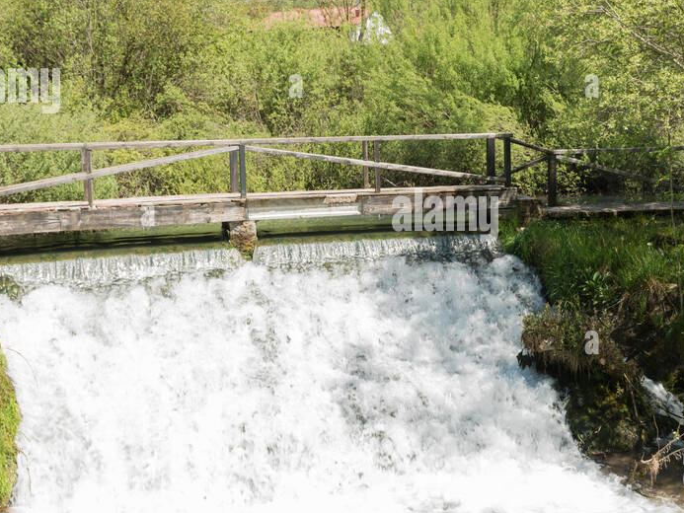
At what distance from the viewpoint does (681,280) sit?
9.81 meters

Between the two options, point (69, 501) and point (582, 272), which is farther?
point (582, 272)

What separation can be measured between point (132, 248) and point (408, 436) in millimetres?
4582

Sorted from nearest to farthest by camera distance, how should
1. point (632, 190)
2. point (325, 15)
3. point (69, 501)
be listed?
point (69, 501) → point (632, 190) → point (325, 15)

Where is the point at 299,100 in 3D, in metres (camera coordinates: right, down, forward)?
(-0.92, -3.53, 18.88)

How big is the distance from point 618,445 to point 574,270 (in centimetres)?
250

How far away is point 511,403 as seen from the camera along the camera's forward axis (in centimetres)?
956

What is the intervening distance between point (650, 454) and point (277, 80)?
12768mm

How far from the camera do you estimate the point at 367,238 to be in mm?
11476

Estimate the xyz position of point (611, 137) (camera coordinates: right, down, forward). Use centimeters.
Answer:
(385, -171, 1144)

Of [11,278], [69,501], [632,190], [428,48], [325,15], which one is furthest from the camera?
[325,15]

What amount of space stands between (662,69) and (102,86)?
579 inches

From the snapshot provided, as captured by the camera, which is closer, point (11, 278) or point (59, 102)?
point (11, 278)

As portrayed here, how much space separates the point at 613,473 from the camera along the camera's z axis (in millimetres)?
8624

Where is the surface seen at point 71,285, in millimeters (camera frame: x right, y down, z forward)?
(-3091, 339, 10013)

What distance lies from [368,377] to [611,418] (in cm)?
287

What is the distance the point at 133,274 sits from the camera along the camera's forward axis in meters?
10.3

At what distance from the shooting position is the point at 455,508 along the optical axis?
8127mm

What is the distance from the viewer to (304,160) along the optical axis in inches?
668

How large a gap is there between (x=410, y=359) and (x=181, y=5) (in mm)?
13246

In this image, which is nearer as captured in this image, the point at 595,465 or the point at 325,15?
the point at 595,465

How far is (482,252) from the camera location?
1142 centimetres

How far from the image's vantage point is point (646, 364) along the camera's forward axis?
9.55 m
